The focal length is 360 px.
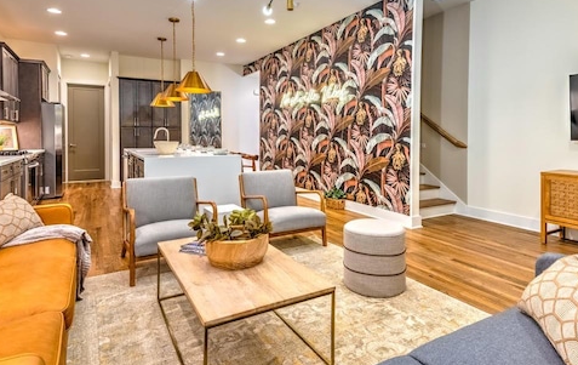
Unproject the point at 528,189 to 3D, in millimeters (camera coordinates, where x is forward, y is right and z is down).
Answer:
(4523, 3015, 83)

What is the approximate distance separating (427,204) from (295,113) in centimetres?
318

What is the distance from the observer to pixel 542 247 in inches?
152

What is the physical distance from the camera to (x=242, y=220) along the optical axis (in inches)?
84.4

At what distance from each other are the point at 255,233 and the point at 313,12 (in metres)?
4.35

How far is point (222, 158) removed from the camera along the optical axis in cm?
474

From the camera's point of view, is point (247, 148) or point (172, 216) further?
point (247, 148)

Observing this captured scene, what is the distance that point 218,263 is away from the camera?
207 centimetres

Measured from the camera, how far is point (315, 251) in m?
3.76

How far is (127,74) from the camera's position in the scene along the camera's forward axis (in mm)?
8401

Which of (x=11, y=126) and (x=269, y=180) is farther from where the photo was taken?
(x=11, y=126)

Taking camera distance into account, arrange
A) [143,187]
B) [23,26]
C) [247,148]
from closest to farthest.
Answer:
[143,187], [23,26], [247,148]

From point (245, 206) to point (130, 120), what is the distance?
5852mm

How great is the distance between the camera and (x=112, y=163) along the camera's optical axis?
27.7 feet

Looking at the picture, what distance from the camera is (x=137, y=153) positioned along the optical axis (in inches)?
207

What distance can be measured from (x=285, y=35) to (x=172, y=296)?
542 centimetres

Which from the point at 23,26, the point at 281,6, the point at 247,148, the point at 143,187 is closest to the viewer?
the point at 143,187

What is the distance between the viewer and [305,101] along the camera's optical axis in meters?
6.79

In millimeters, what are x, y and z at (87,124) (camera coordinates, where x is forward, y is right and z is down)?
(9185, -5116, -1498)

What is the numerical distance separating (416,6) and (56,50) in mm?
7171

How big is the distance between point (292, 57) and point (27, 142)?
16.9 ft

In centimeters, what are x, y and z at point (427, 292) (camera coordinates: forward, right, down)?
(278, 105, 83)

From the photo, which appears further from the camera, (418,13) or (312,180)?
(312,180)
